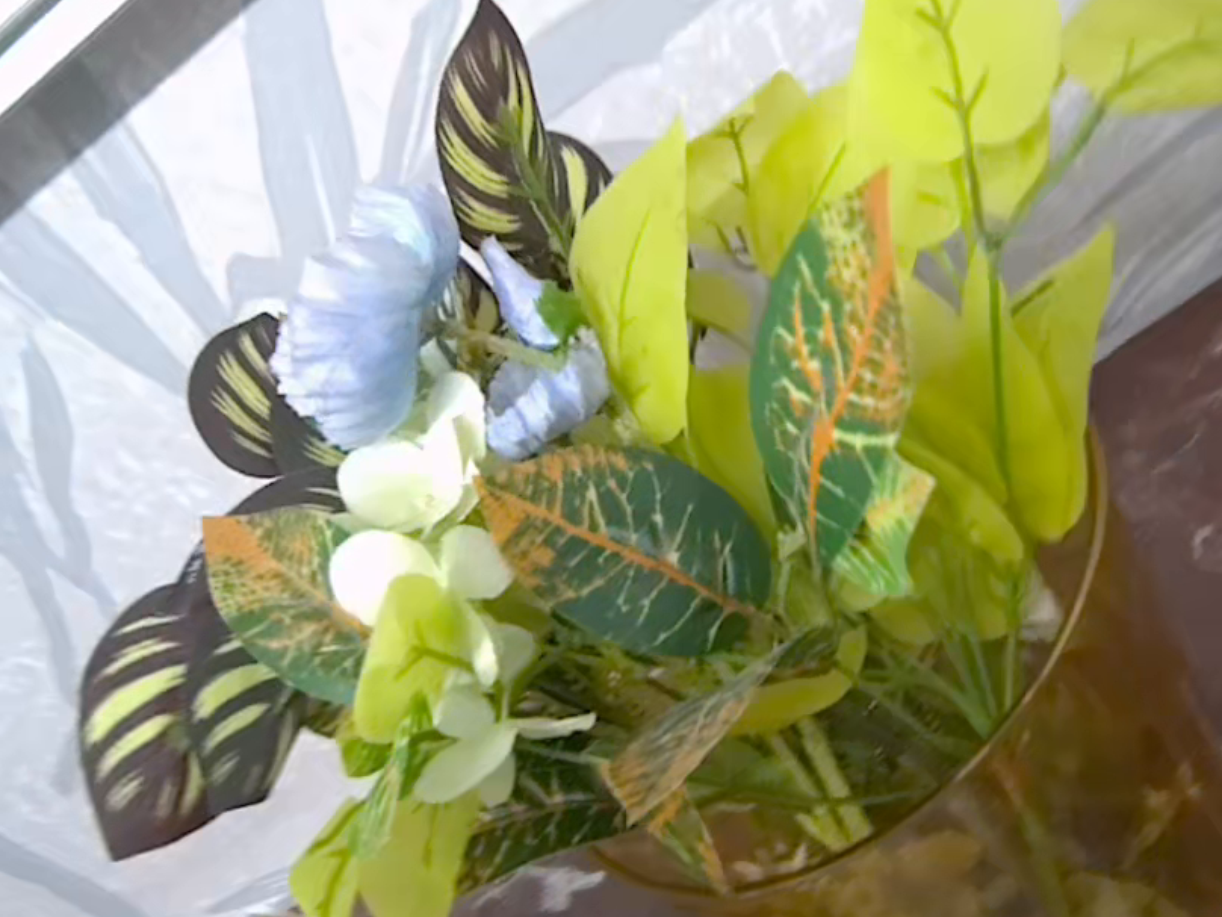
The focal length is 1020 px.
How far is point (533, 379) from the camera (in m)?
0.244
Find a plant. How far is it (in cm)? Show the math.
Location: (678, 527)
Opposite edges: (355, 203), (1037, 571)
Apparent span = √((1037 - 355)² + (571 - 203)²) = 775 px
Physical span ≈ 18.7 cm
Depth = focal length × physical span / apparent span = 1020 × 18.7 / 775 = 24.6 cm
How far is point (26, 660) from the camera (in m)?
0.553
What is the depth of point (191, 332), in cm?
48.5
